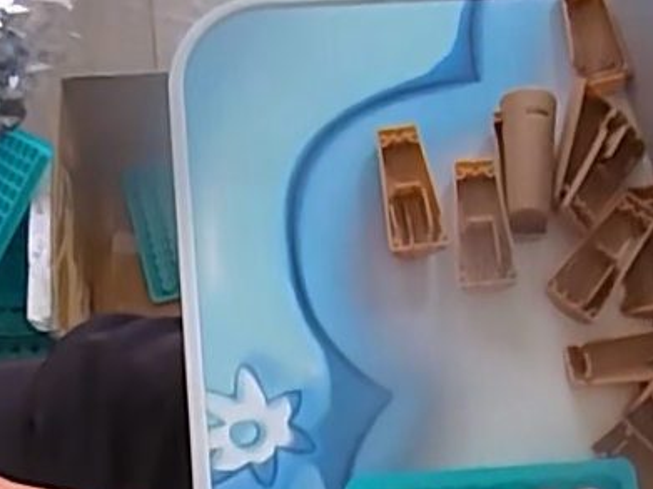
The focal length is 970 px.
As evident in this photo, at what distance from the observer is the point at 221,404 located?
330 millimetres

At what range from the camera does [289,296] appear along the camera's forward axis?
34.6 cm

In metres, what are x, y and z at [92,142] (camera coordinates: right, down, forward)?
(-0.200, -0.087, 0.842)

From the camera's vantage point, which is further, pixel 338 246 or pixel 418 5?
pixel 418 5

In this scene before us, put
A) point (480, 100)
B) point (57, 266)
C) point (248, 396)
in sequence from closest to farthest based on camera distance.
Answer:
point (248, 396), point (480, 100), point (57, 266)

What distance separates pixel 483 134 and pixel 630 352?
97mm

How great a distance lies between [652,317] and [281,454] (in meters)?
0.140

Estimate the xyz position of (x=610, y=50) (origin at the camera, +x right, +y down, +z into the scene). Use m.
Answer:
(0.113, -0.077, 0.381)

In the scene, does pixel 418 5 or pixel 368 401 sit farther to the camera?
pixel 418 5

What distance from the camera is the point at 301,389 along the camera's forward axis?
333mm

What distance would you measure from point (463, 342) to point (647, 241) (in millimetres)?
78

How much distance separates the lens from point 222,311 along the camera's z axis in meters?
0.346

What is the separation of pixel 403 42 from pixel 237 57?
0.066 metres

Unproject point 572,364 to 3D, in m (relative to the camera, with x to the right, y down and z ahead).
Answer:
(0.086, 0.042, 0.339)

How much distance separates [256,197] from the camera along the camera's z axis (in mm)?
364

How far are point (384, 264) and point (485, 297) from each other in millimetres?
38

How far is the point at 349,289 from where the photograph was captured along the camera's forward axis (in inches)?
13.69

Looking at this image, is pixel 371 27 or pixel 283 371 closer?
pixel 283 371

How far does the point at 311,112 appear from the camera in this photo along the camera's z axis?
37.5 centimetres

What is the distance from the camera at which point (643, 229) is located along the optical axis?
1.157ft

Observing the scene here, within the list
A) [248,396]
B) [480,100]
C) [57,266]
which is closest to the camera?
[248,396]

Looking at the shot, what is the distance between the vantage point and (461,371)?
0.339m
